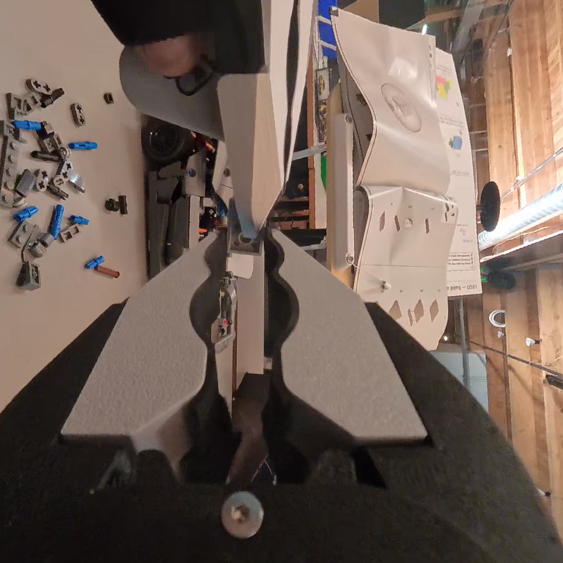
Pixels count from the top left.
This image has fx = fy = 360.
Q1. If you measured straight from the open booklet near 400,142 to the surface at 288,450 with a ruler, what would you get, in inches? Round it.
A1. 18

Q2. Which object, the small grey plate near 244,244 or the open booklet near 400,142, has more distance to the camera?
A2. open booklet

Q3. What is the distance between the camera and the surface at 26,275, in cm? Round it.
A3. 20

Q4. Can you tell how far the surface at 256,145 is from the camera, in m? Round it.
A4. 0.11

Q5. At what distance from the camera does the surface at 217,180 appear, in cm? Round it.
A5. 32

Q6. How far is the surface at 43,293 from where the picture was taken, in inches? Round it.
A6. 8

